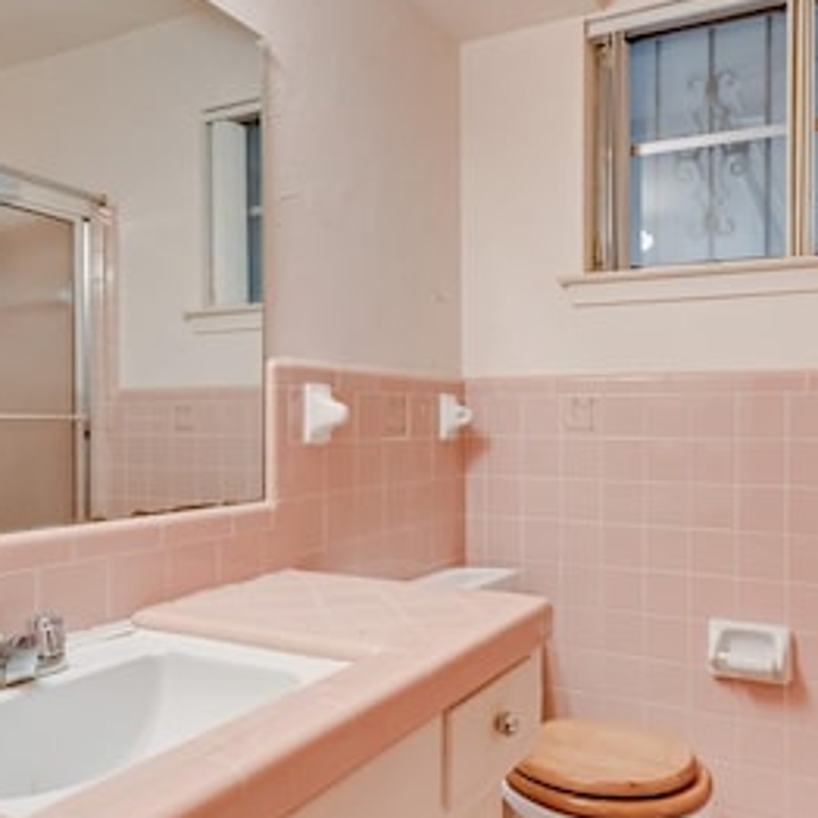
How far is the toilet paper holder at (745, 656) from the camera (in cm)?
180.1
